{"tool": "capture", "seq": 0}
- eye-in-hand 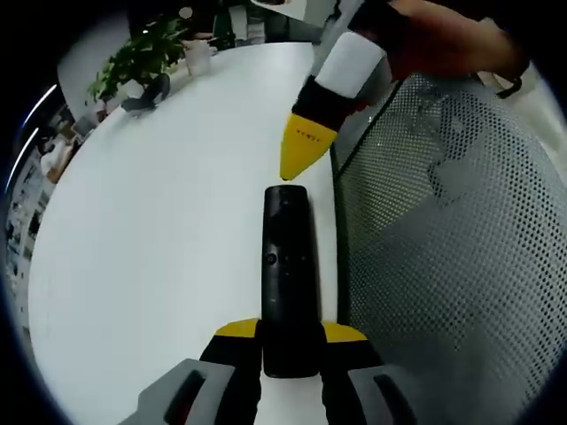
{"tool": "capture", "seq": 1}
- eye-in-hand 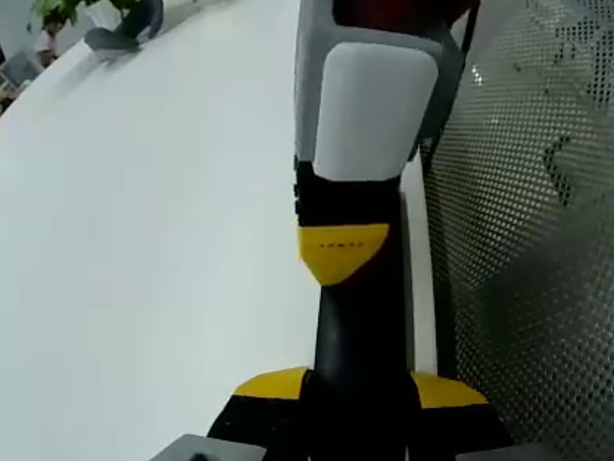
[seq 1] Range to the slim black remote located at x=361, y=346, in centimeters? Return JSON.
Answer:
{"estimate_cm": 11.8}
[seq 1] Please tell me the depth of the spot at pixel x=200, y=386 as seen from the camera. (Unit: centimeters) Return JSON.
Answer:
{"estimate_cm": 13.1}
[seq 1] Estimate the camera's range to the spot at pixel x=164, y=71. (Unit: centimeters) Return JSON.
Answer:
{"estimate_cm": 33.1}
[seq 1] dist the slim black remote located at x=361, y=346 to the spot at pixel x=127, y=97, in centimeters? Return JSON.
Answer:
{"estimate_cm": 37.1}
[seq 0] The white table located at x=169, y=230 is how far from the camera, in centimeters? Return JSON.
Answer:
{"estimate_cm": 15.9}
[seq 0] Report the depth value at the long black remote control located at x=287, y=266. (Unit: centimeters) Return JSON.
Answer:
{"estimate_cm": 13.2}
